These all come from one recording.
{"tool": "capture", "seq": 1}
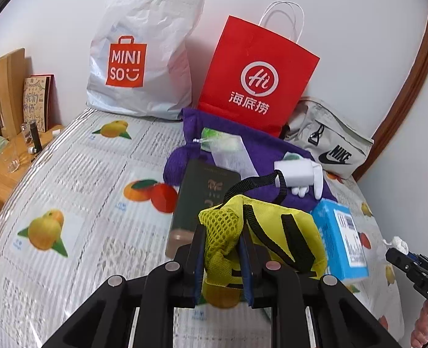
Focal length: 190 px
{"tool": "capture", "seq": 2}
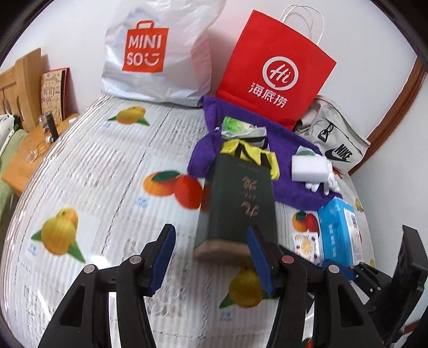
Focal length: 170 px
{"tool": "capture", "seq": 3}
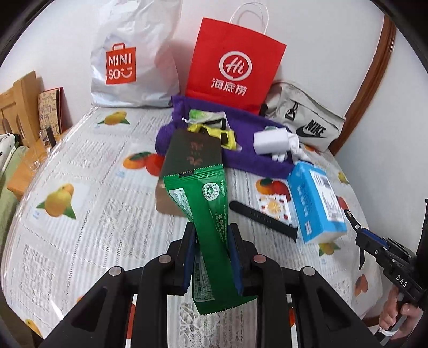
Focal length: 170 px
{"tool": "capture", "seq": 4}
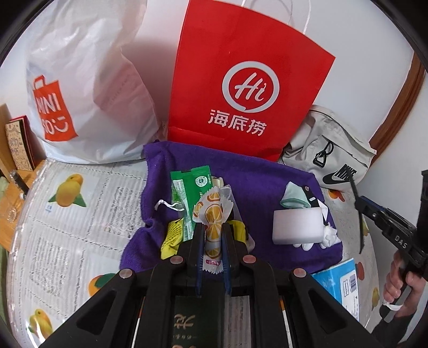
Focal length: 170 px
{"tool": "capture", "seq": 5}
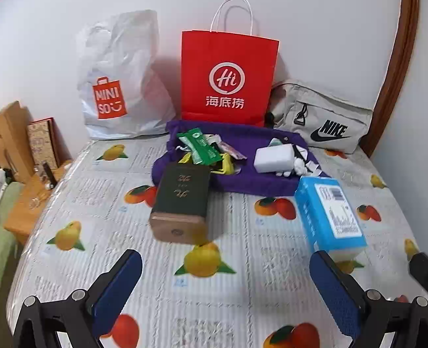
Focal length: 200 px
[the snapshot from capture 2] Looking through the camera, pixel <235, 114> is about 350 mm away.
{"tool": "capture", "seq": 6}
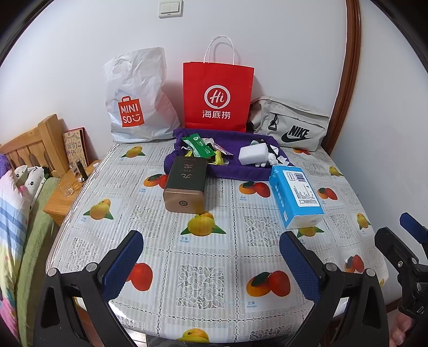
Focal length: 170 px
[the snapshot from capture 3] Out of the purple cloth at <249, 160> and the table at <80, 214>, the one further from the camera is the purple cloth.
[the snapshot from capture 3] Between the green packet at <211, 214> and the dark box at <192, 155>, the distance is 114 mm.
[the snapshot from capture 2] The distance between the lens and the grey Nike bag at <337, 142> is 380 mm.
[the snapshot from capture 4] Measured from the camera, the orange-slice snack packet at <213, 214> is 119 mm away.
